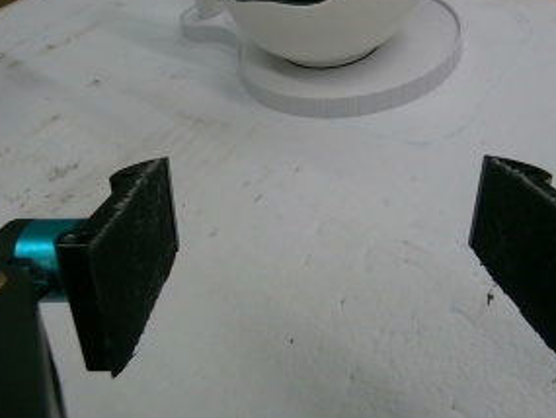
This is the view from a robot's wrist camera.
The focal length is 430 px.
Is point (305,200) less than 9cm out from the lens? No.
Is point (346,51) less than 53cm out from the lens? Yes.
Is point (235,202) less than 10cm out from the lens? No.
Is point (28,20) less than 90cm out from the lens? Yes.
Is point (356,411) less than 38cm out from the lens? Yes.
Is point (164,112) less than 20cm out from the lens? No.
